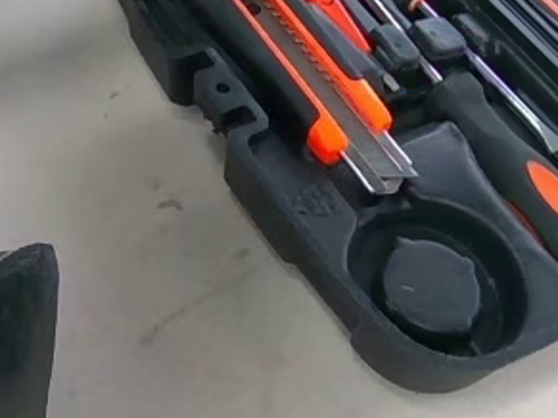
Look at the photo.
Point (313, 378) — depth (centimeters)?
about 23.2 centimeters
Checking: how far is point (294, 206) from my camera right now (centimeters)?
about 24.0 centimeters
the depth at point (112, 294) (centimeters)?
about 23.3 centimeters
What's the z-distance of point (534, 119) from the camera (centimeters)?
about 29.2 centimeters
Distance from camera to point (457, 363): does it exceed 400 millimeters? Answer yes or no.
no
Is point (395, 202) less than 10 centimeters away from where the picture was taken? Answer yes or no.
no
